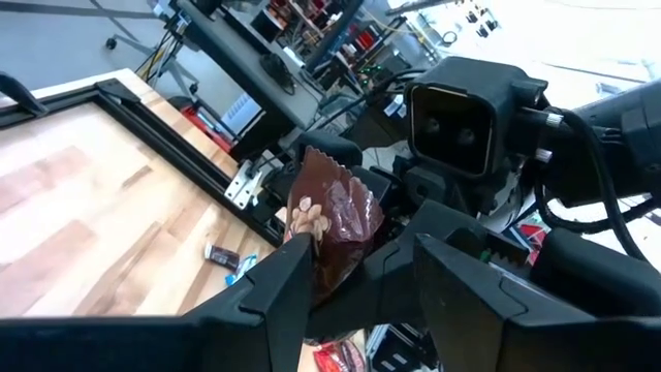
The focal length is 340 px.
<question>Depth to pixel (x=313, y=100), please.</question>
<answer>Looks like 1218 mm.</answer>
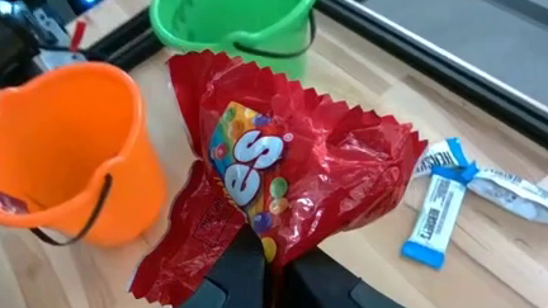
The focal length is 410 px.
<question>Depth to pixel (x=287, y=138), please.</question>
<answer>Looks like 91 mm.</answer>
